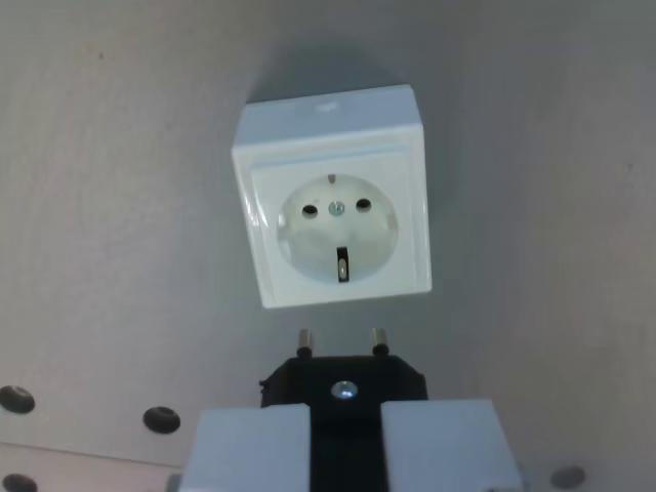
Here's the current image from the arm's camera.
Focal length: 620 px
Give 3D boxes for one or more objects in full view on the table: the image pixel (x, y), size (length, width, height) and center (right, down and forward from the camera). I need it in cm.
1. white power socket: [332, 188], [6.1, 5.8, 5.2], [0.3, -2.0, 22.1] cm

